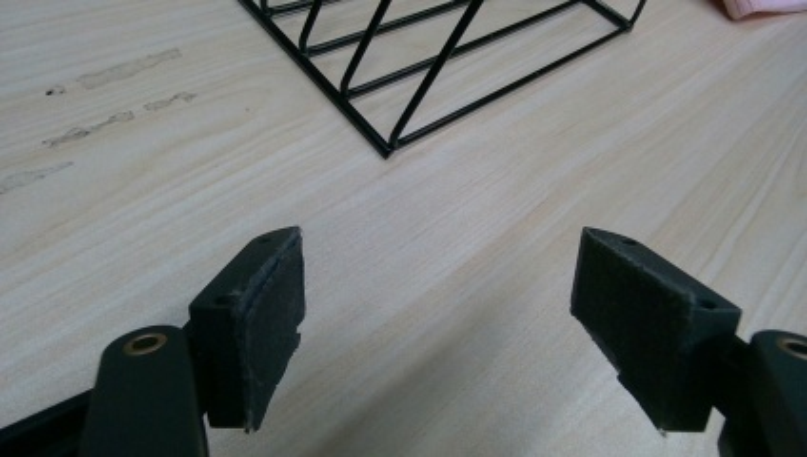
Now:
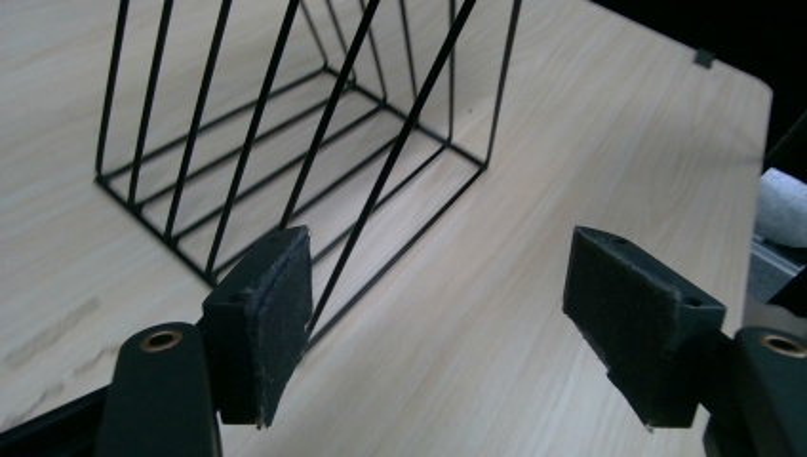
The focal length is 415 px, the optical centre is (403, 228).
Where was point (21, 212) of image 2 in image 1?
out of view
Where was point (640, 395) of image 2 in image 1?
on the gripper
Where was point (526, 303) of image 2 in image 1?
[668, 167]
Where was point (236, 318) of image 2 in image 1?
on the gripper
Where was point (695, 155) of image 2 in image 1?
out of view
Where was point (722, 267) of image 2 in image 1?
out of view
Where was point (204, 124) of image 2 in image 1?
out of view
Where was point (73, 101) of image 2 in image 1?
out of view
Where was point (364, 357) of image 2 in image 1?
[466, 170]
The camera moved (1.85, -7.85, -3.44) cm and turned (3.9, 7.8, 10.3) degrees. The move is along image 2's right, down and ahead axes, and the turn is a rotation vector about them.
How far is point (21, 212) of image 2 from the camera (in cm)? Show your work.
Match in image 1: out of view, so can't triangulate
Estimated depth ≈ 21.8 cm
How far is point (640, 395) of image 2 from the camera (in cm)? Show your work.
Match in image 1: it moves with the camera, so can't triangulate
Estimated depth ≈ 7.6 cm
